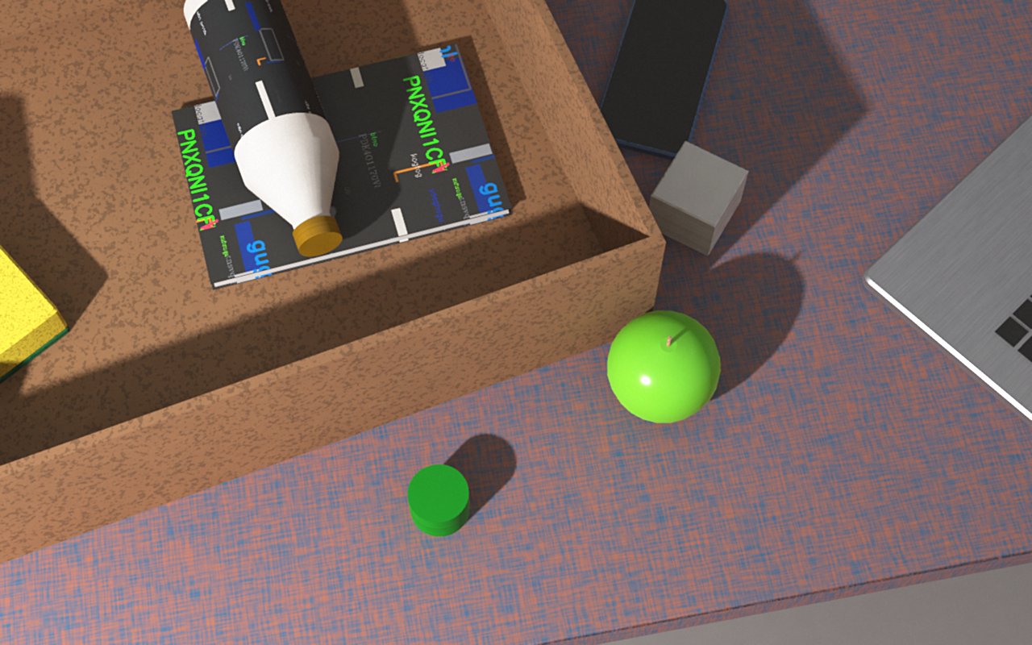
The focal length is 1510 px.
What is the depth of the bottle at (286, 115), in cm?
101.7
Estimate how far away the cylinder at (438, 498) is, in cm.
94.4
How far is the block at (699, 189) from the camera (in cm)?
103.9
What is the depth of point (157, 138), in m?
1.08
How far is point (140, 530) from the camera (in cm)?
95.4
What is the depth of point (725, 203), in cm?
100.9
